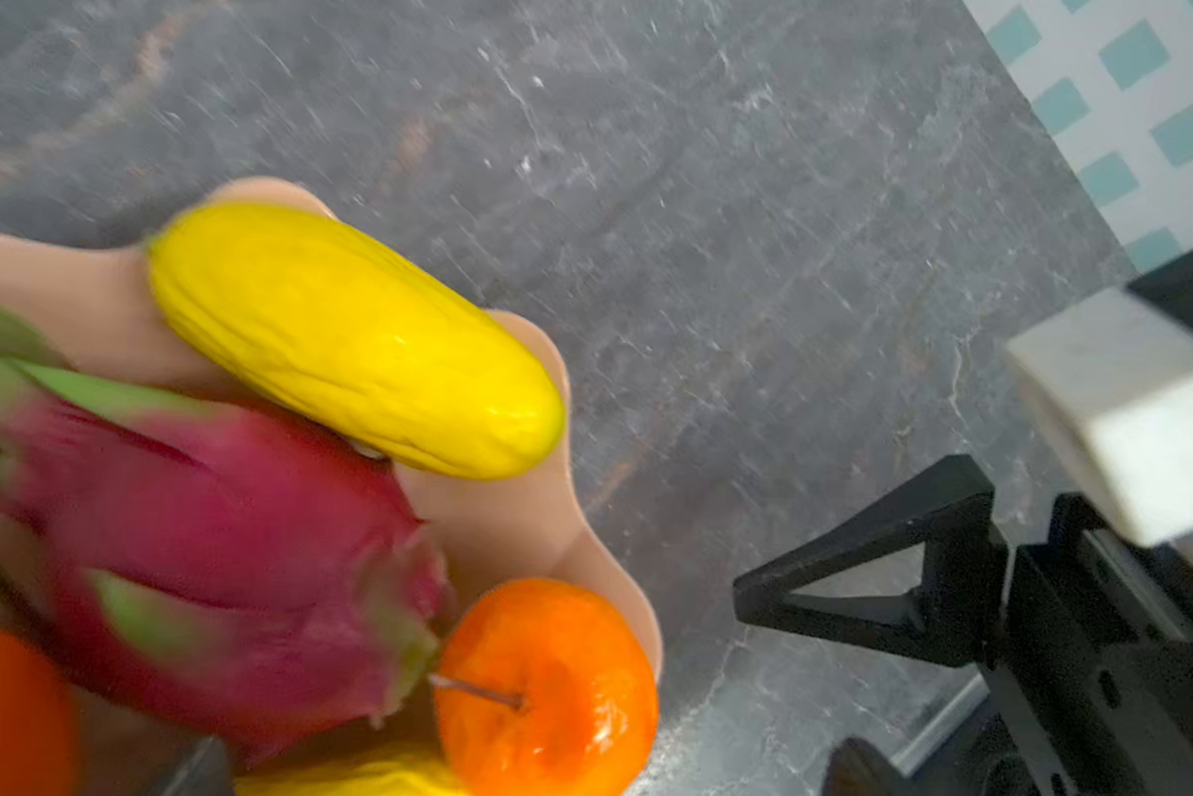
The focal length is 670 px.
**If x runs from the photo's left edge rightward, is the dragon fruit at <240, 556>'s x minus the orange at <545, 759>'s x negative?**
yes

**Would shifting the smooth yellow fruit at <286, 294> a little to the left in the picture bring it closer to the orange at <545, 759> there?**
no

